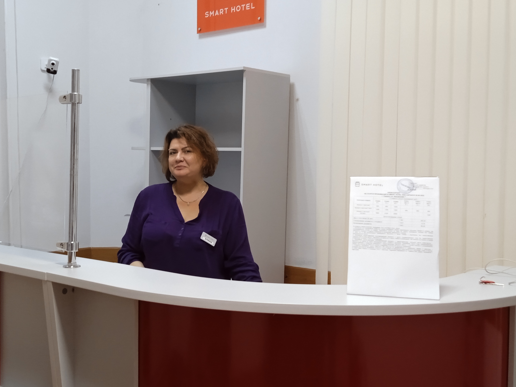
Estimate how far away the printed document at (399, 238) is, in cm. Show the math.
Endpoints: (392, 176), (392, 296)
Physical size ≈ 29.5 cm
Apparent size = 296 - 176 = 120 px
Focal length ≈ 680 px
Distance = focal length * physical size / apparent size = 680 * 29.5 / 120 = 167.2 cm
